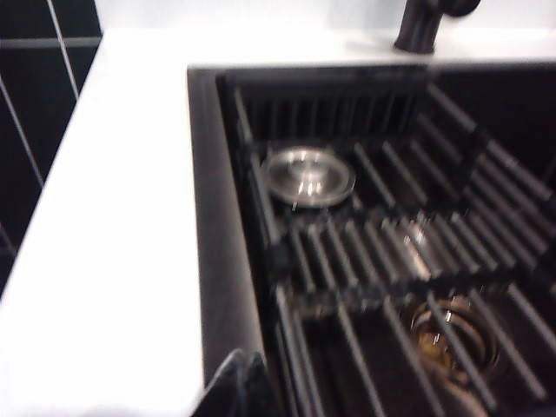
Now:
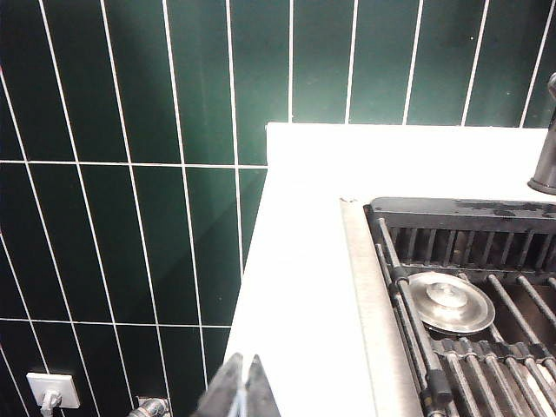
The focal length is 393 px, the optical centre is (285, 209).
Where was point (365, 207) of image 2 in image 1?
[218, 80]
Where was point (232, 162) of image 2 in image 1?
[54, 36]
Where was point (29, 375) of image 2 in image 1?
out of view
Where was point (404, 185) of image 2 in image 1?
[266, 53]
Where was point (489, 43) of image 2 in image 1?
out of view
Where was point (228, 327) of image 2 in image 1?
hidden
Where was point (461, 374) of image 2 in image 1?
[320, 245]
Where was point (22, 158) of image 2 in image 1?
out of view
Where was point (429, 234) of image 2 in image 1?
[292, 105]
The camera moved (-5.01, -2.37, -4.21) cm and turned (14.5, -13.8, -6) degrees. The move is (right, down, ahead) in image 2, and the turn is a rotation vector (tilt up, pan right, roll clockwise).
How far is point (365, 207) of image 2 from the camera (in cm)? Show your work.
Match in image 1: (218, 80)
Lens distortion: small
With the camera's turn undone = (218, 80) rotated by (-14.5, 13.8, 6) degrees = (323, 184)
Shift in x = 323 - 365 = -42 px
Pixels from centre = 323 - 285 = 38 px
Depth = (focal length × move right - pixels from centre × move ahead) / shift = (393 × (-5.01) - 38 × (-4.21)) / (-42) = (-1968.93 - (-159.98)) / (-42) = -1808.95 / (-42) = 43.1 cm
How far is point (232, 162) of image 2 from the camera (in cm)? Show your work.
Match in image 1: (54, 36)
Lens distortion: small
With the camera's turn undone = (54, 36) rotated by (-14.5, 13.8, 6) degrees = (190, 141)
Shift in x = 190 - 232 = -42 px
Pixels from centre = 190 - 285 = -95 px
Depth = (focal length × move right - pixels from centre × move ahead) / shift = (393 × (-5.01) - (-95) × (-4.21)) / (-42) = (-1968.93 - 399.95) / (-42) = -2368.88 / (-42) = 56.4 cm
